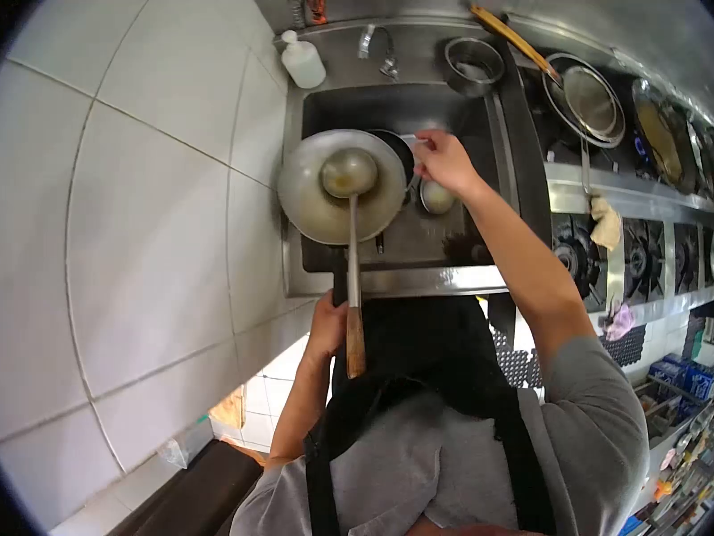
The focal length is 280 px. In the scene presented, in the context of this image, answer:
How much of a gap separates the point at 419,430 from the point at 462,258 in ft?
2.776

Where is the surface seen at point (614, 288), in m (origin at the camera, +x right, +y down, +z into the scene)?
(0.823, 0.070, 0.588)

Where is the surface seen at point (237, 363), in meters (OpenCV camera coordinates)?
(-0.215, 0.169, 0.434)

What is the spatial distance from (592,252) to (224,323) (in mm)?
994

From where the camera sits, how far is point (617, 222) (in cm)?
55.0

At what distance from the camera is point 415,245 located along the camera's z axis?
1.049 m

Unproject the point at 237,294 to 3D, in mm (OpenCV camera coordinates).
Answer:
(-215, 48, 460)

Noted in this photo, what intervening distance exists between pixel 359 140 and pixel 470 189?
1.047 feet

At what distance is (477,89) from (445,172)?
40.8 centimetres

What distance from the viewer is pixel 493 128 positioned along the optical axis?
1.937ft

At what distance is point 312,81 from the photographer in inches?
25.09

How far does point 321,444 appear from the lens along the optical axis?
1.076 ft

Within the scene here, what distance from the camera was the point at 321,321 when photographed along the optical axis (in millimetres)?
500

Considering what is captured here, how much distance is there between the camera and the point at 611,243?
1.888 feet

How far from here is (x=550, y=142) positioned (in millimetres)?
508

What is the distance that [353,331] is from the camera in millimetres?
435
